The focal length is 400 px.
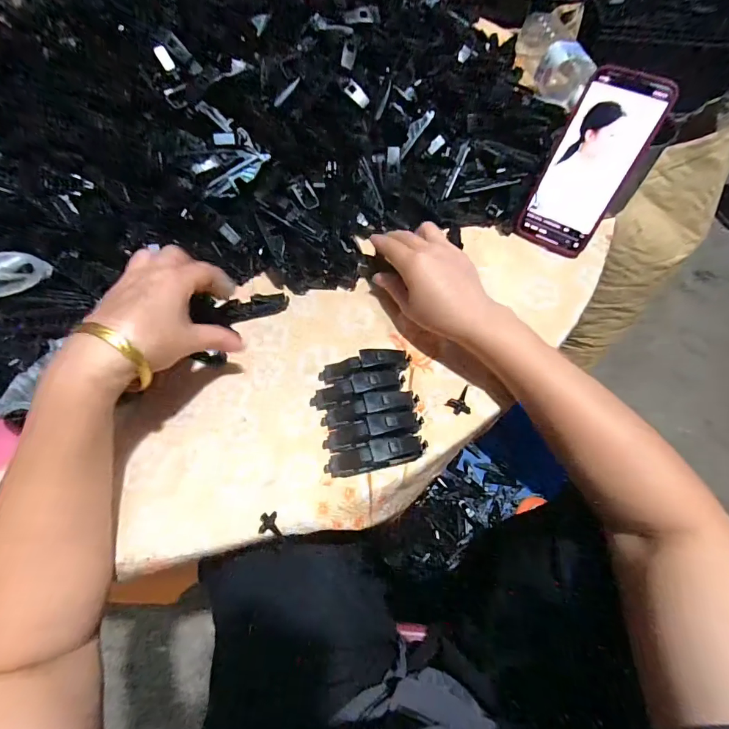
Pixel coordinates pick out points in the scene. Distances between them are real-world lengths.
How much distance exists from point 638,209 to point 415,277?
71.3 cm

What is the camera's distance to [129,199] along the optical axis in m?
0.413

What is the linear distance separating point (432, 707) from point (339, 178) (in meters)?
0.509

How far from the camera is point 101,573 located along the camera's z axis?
27.1 cm

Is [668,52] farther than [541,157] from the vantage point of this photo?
Yes

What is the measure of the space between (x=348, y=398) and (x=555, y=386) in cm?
16.8

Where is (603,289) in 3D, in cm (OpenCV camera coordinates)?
(51.6, -16.1, 85.8)

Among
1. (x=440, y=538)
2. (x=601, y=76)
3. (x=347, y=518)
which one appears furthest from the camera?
(x=440, y=538)

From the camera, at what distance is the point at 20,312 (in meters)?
0.357

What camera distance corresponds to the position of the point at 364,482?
318 mm

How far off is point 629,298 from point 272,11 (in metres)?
0.843

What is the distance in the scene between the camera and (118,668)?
2.731 feet

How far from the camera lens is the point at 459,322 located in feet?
1.091

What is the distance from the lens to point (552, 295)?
39.6 centimetres

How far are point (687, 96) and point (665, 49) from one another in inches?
7.53

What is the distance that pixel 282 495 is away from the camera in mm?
314

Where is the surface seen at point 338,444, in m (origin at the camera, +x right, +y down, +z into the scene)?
(-0.021, 0.066, 0.328)

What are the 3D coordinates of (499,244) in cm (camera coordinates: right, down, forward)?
(15.1, -13.4, 44.4)

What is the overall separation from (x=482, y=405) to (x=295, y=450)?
0.166 meters

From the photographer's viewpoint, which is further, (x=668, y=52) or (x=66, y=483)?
(x=668, y=52)

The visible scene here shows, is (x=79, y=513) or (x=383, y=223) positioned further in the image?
(x=383, y=223)

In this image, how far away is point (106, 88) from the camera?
1.376 feet

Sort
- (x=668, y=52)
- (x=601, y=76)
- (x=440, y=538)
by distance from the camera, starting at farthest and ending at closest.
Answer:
(x=668, y=52)
(x=440, y=538)
(x=601, y=76)
